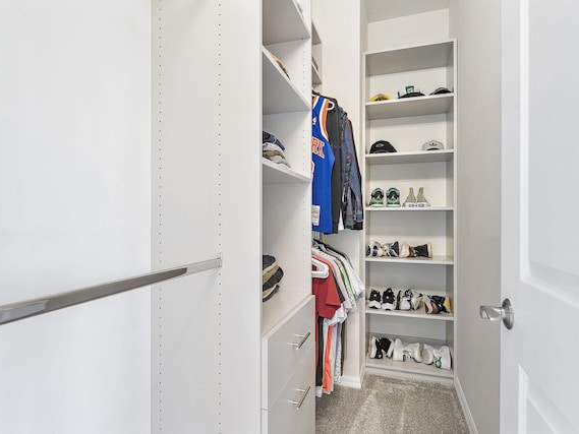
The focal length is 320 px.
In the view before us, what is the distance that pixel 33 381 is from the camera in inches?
27.7

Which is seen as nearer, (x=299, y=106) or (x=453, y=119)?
(x=299, y=106)

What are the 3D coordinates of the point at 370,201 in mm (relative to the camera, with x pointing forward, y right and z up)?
(2626, 664, 125)

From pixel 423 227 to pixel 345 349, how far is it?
124 cm

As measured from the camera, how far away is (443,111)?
2639 mm

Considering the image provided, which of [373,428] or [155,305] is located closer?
[155,305]

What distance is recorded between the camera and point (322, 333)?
1.81 m

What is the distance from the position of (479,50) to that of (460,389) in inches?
77.8

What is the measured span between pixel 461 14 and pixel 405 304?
80.8 inches

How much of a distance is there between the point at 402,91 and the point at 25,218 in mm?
2583

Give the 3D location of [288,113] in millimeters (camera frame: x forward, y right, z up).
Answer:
(1521, -5, 491)

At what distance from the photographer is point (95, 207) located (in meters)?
0.86

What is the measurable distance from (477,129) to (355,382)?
1.77 metres

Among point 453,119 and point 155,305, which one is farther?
point 453,119

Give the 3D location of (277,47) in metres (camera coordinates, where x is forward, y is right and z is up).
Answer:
(1.54, -0.06, 0.82)

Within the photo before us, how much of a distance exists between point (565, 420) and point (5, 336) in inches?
40.8

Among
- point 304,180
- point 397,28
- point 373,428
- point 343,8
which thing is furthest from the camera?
point 397,28

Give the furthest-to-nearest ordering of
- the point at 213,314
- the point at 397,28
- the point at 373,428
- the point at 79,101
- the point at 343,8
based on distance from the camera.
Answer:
the point at 397,28
the point at 343,8
the point at 373,428
the point at 213,314
the point at 79,101

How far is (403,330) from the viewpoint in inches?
109

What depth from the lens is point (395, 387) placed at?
2.23 m

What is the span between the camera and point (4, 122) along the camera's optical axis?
0.66m

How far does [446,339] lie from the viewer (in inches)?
104

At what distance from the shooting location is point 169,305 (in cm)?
100
